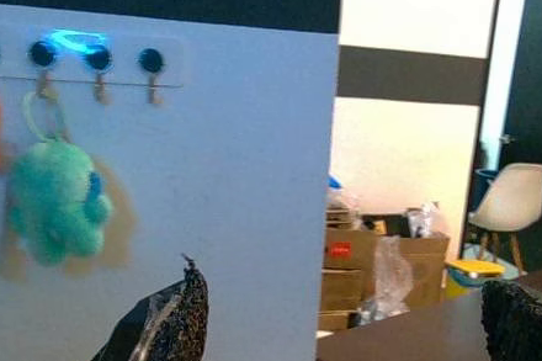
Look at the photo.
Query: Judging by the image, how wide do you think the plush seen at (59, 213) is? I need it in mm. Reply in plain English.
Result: The breadth of the plush seen at (59, 213) is about 76 millimeters.
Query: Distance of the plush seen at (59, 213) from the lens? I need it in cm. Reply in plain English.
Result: The plush seen at (59, 213) appears at a camera distance of 37.2 centimeters.
